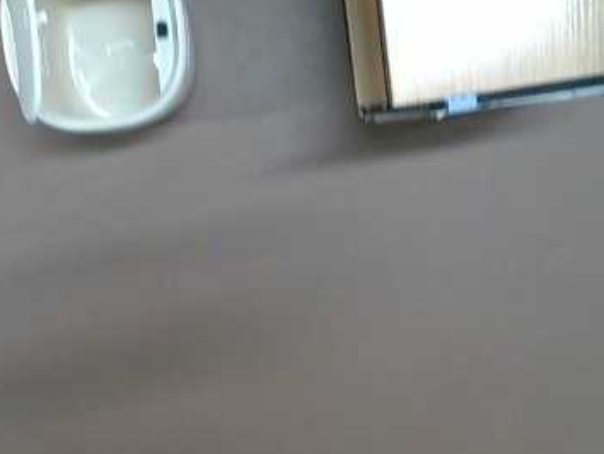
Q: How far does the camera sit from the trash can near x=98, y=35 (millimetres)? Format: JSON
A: {"estimate_mm": 582}
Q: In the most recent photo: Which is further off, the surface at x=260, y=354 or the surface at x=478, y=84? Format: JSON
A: {"estimate": "surface at x=260, y=354"}
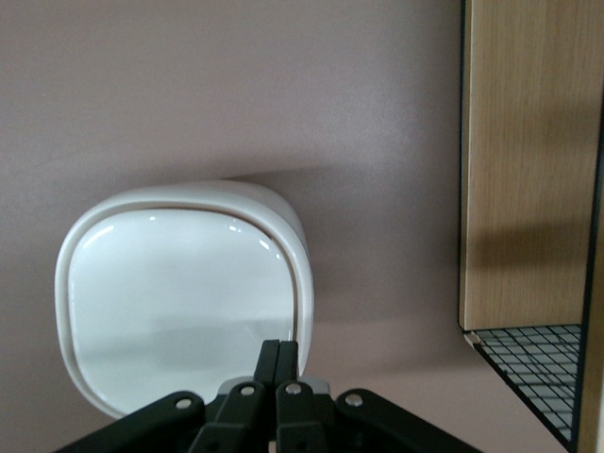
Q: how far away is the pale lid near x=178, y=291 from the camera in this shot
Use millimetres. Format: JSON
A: {"estimate_mm": 182}
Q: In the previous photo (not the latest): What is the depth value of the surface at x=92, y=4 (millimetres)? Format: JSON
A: {"estimate_mm": 574}
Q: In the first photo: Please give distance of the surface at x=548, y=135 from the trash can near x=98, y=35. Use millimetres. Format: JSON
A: {"estimate_mm": 418}
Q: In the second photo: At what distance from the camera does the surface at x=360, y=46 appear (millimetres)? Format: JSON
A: {"estimate_mm": 286}
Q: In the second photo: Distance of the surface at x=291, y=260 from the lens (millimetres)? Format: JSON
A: {"estimate_mm": 185}
